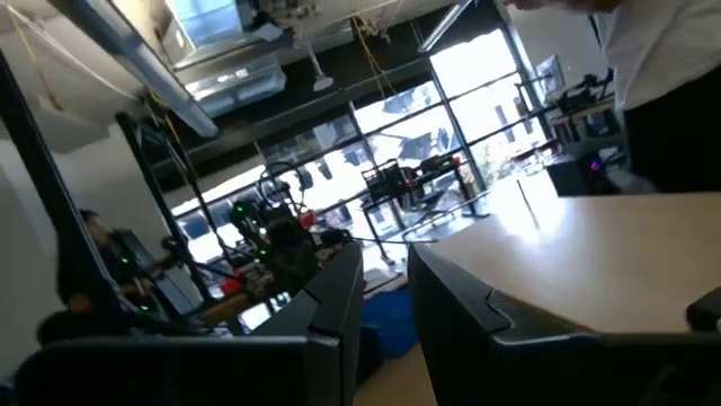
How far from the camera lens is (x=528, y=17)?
12.109 feet

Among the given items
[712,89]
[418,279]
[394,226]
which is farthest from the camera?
[394,226]

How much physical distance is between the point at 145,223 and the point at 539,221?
135.97 inches

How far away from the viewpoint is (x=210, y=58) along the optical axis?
337.6 centimetres

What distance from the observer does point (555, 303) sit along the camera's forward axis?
249 millimetres

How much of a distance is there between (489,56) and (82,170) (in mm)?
4332

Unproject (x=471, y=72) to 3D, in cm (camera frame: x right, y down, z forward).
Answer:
(131.2, -152.4, 423.8)

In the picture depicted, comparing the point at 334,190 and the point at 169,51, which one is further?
the point at 334,190

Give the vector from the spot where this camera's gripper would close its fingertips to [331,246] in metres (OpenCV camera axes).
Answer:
(-0.055, 0.051, 0.495)

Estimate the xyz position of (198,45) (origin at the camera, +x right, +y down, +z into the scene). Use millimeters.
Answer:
(-1388, -1376, 3162)

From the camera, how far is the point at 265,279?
1.910 ft

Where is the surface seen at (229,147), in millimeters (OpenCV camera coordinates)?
(-1448, -637, 4096)

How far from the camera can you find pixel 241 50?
346.6 centimetres

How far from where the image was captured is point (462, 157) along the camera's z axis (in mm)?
4137

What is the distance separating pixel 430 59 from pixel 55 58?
3518 millimetres

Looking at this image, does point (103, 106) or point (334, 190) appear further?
point (334, 190)

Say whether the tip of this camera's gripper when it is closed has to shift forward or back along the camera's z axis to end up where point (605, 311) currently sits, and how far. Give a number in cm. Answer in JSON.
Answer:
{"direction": "forward", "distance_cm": 10.9}

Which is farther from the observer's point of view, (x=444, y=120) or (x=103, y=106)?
(x=444, y=120)

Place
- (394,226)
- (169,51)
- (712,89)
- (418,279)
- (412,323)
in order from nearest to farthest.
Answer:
(418,279) < (412,323) < (712,89) < (169,51) < (394,226)

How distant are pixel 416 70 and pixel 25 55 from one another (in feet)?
11.502

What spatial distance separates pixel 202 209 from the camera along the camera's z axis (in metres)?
3.548

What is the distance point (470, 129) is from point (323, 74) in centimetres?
180.0

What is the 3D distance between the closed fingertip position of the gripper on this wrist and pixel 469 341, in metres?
0.045

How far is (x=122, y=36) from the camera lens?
2280mm

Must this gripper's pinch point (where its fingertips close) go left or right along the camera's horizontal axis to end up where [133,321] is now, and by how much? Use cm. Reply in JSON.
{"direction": "left", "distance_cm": 43.4}

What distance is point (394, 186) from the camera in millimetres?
4048

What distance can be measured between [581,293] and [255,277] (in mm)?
466
